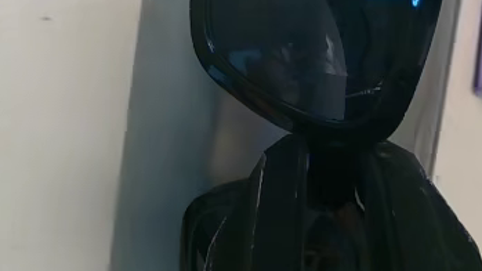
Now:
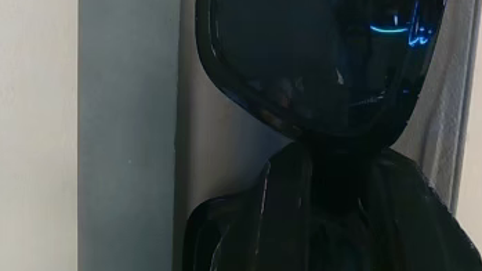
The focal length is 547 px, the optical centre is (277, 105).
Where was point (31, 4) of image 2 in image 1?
[97, 37]
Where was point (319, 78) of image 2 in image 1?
moved
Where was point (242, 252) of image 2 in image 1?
on the gripper
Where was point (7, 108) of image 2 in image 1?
[68, 118]
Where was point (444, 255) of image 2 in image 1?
on the gripper
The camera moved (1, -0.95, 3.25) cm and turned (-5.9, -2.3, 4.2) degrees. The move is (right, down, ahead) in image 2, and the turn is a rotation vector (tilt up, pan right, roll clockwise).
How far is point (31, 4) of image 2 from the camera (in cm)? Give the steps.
Match in image 1: (97, 37)
Lens distortion: small
With the camera's turn undone = (97, 37) rotated by (5.9, 2.3, -4.2) degrees = (112, -7)
Disparity in x = 112 - 31 = 81 px
Pixels from centre = 112 - 277 = -165 px
Depth = (focal length * move right - pixels from centre * move ahead) / disparity = (547 * 1 - (-165) * 3.25) / 81 = (547 - (-536.25)) / 81 = 1083.25 / 81 = 13.4 cm
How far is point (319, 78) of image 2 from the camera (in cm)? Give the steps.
Match in image 1: it moved, so can't triangulate
Depth ≈ 11.0 cm
